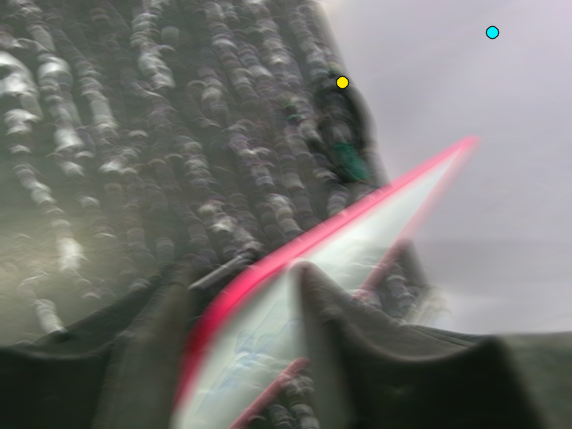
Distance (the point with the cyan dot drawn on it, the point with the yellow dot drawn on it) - 0.287 m
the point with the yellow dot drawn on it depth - 0.856 m
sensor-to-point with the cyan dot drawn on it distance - 0.761 m
